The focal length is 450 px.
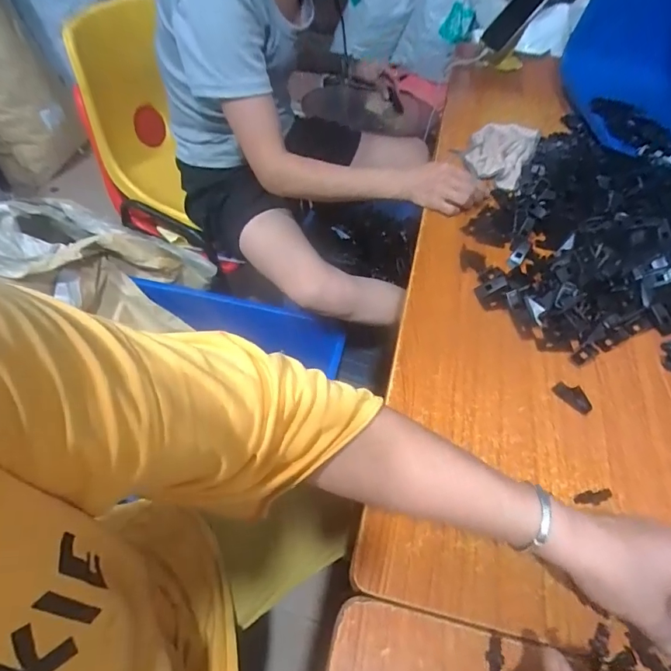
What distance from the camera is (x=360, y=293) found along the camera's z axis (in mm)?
740

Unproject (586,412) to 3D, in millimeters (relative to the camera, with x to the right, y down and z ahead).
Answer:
(269, 83, 479)

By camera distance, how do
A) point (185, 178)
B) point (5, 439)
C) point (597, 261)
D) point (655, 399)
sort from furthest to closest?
1. point (185, 178)
2. point (597, 261)
3. point (655, 399)
4. point (5, 439)

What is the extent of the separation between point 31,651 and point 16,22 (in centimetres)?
190.3

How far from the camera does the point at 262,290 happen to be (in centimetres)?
102.8

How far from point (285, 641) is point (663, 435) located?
730 mm

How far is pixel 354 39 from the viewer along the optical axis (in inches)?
76.60

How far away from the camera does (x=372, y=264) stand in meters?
1.10

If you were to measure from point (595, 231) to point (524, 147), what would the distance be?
0.25 meters

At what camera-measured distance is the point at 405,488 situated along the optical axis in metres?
0.31

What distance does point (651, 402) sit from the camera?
0.50m

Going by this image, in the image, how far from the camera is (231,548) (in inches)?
18.36

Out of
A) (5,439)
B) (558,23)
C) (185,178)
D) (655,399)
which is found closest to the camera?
(5,439)

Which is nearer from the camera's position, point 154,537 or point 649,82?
point 154,537

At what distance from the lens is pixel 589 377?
0.51 m

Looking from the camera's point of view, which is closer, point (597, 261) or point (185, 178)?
point (597, 261)

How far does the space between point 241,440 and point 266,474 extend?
46mm

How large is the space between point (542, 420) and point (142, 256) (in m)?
0.82

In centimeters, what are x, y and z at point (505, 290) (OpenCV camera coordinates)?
(21.5, -5.7, 56.6)

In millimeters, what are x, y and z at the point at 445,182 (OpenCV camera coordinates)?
(164, -227, 666)

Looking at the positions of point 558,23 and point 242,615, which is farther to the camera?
point 558,23

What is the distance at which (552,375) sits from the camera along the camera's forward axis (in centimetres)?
51.0

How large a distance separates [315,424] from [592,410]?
1.124ft
